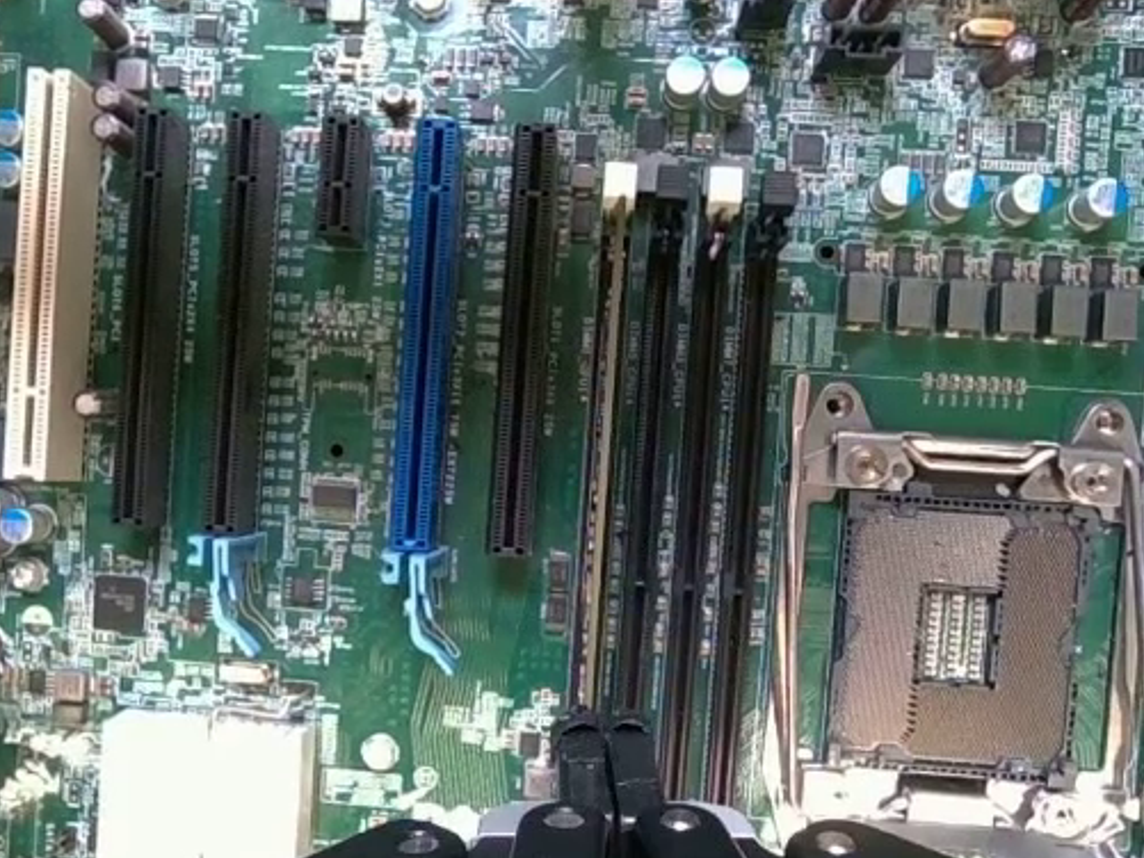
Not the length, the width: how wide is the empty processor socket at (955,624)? about 4.8 cm
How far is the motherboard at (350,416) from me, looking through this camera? about 19.8 cm
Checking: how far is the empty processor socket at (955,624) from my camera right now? about 18.9 cm
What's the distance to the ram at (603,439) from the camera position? about 19.2 cm
